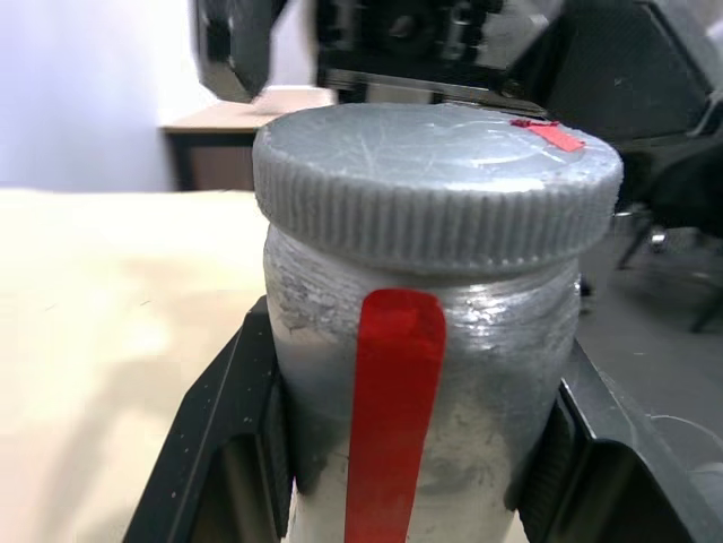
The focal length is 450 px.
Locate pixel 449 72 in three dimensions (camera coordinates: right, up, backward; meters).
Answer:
(0.021, 0.047, -0.104)

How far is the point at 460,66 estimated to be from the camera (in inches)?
4.05

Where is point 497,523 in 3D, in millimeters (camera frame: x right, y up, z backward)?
(22, -39, -69)

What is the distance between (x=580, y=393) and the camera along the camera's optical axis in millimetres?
63

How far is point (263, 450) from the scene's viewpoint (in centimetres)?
5.9

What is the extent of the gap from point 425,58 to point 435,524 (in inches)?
3.75

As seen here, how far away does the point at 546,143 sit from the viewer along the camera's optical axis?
6.3 centimetres

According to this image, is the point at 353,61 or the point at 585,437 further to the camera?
the point at 353,61

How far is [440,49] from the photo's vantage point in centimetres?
10.2

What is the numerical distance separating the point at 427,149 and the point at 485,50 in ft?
0.184

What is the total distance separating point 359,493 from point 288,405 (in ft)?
0.053

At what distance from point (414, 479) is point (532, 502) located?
0.021m

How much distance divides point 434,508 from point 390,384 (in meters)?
0.022

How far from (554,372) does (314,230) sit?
37 millimetres

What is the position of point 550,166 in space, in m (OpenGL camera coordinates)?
(0.024, 0.014, -0.056)

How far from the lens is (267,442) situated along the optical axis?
6.0cm

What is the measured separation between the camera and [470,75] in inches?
4.06

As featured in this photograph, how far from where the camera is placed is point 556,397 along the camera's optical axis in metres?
0.064

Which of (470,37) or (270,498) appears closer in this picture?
(270,498)

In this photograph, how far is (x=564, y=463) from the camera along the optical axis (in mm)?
60

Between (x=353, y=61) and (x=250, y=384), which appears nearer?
(x=250, y=384)
